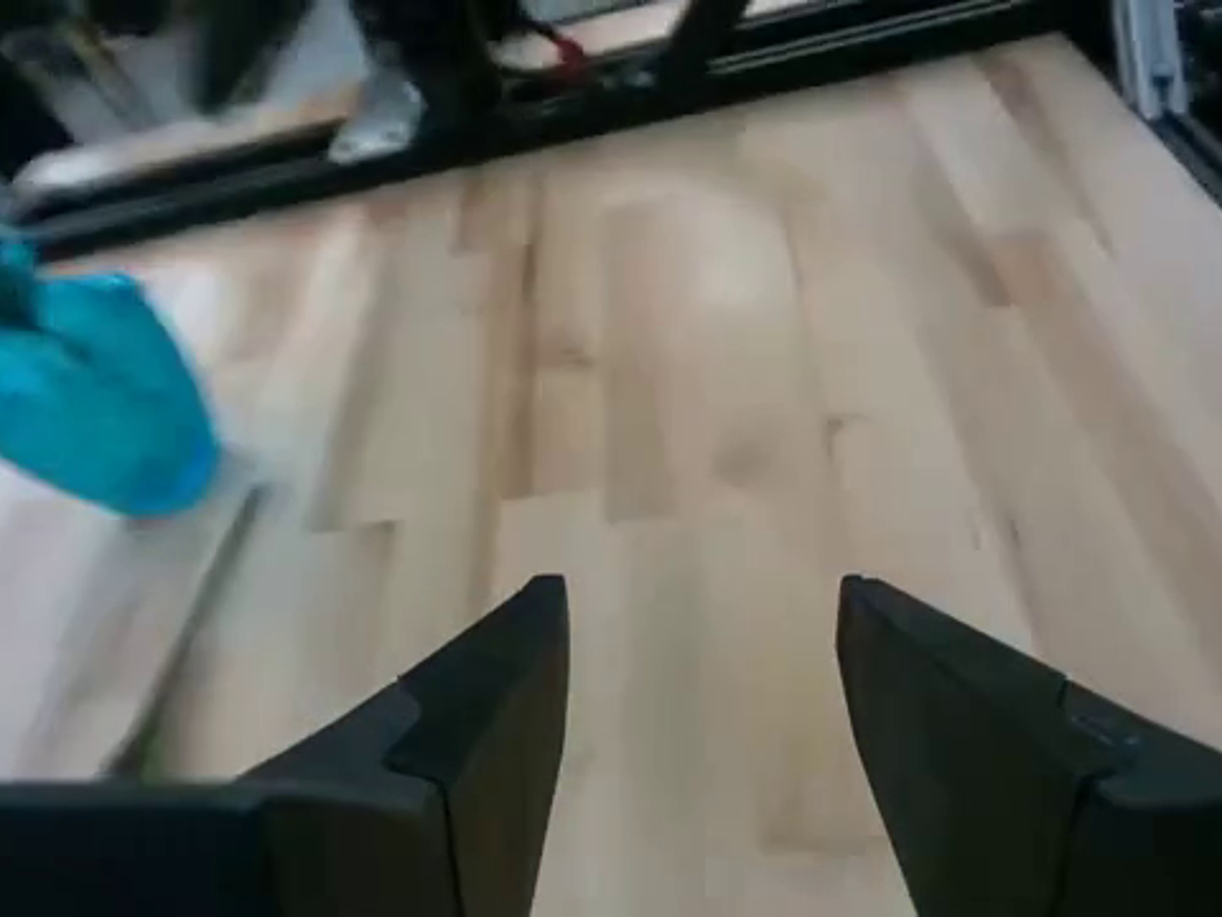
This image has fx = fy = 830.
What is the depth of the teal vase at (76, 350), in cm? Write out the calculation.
Actual size ≈ 8.9 cm
Edge pixels: (18, 468), (115, 274)
Apparent size = √((115 - 18)² + (468 - 274)²) = 217 px
Depth = focal length · actual size / apparent size = 830 · 8.9 / 217 = 34.0 cm
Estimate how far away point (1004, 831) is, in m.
0.067
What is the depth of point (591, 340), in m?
0.388
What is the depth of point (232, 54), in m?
0.191
